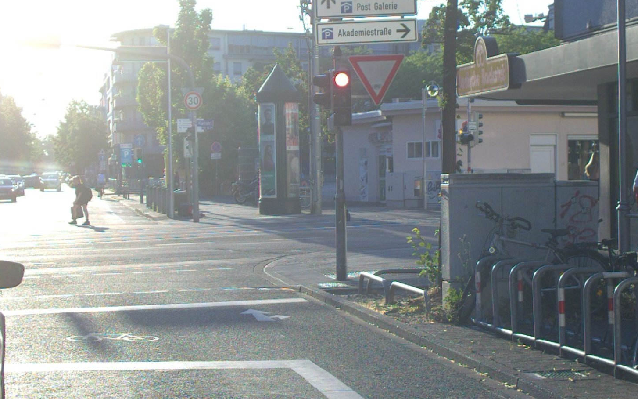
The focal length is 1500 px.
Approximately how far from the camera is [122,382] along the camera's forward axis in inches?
458

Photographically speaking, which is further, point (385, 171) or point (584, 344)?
point (385, 171)

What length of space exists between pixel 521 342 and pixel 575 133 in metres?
46.3

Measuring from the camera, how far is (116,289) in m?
20.7

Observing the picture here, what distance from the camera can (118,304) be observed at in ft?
60.0

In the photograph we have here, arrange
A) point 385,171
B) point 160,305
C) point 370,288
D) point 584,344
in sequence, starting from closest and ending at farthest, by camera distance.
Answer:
point 584,344, point 160,305, point 370,288, point 385,171

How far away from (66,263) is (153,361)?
14.3m

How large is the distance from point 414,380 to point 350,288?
8410 mm

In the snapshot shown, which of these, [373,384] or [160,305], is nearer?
[373,384]

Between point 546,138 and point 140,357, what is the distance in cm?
4649

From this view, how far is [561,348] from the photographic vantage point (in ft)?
40.2

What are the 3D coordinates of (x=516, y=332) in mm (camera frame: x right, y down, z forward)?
(1818, 1218, 13872)

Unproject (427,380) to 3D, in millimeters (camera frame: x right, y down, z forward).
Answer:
(842, 1397, 11721)

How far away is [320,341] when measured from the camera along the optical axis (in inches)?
570

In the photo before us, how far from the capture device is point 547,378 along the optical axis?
11410 millimetres

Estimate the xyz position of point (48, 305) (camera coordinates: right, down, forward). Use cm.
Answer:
(-326, 127, 1810)

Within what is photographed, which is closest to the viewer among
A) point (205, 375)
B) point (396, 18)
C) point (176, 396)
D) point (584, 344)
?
point (176, 396)

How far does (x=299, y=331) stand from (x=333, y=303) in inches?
136

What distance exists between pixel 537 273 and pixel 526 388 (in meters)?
3.84

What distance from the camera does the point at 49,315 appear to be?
16.9 m

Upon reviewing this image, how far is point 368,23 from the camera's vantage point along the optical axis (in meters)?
22.0

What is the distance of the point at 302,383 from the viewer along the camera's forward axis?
1142 centimetres

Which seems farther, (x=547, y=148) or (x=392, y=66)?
(x=547, y=148)
